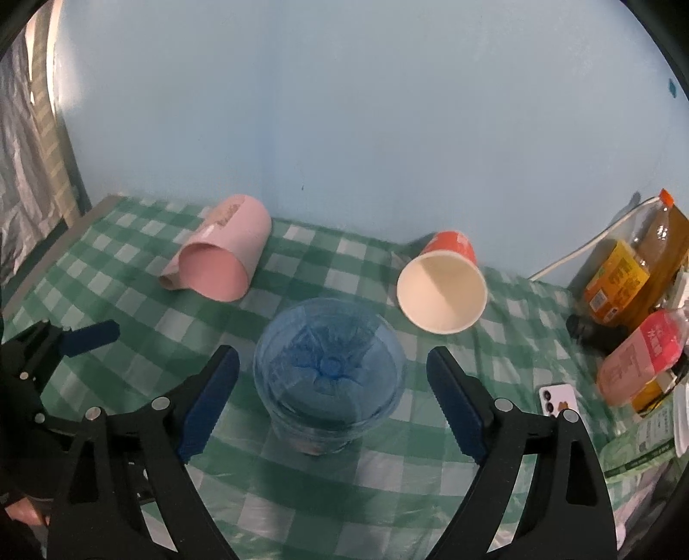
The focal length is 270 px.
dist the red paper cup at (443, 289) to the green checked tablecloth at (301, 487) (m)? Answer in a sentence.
The distance separating the red paper cup at (443, 289) and the green checked tablecloth at (301, 487) is roughly 0.245 metres.

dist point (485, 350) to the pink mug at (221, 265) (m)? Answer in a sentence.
The distance separating point (485, 350) and the pink mug at (221, 265) is roughly 0.297 metres.

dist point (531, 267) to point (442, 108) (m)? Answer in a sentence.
The distance separating point (531, 267) and point (442, 108) is roughly 0.273 metres.

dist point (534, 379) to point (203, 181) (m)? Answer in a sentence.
The distance separating point (534, 379) and point (203, 181) is roughly 0.501 metres.

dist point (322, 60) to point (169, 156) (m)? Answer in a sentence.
The distance separating point (322, 60) and point (169, 156) is roughly 0.263 metres.

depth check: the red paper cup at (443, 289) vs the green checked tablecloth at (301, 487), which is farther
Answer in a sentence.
Depth comparison of the red paper cup at (443, 289) and the green checked tablecloth at (301, 487): the farther is the red paper cup.

